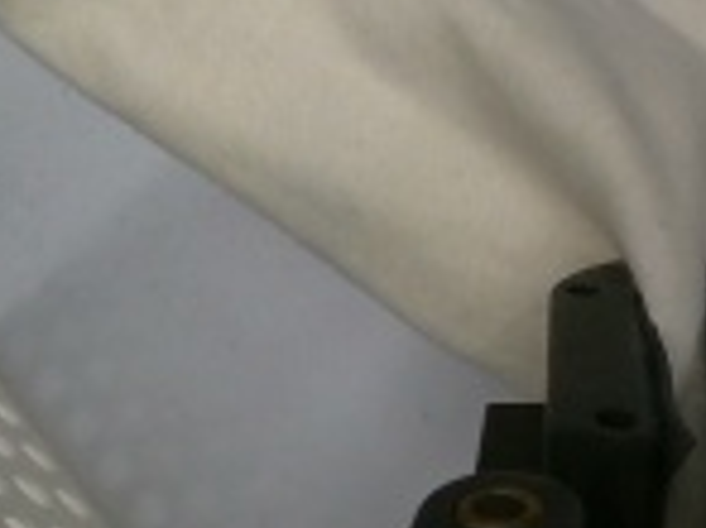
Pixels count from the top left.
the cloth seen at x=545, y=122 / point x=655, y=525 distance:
5 cm
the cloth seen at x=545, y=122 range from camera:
11 cm
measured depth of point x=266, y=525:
24 cm
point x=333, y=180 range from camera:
12 cm
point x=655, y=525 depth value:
8 cm
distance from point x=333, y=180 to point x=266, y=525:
14 cm
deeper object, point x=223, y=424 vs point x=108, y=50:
point x=223, y=424
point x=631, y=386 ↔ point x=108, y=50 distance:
7 cm
